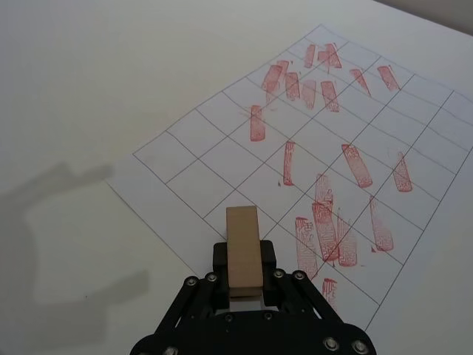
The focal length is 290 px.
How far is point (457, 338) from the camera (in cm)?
16.5
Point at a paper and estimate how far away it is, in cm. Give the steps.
Pixel: (347, 147)
Opposite edges: (192, 111), (421, 233)
Size in the image = sqrt((421 - 192)**2 + (233 - 111)**2) = 259 px
Physical size ~ 18.2 cm
Depth = focal length * physical size / size in the image = 290 * 18.2 / 259 = 20.4 cm
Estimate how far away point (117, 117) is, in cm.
22.8
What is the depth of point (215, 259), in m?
0.159
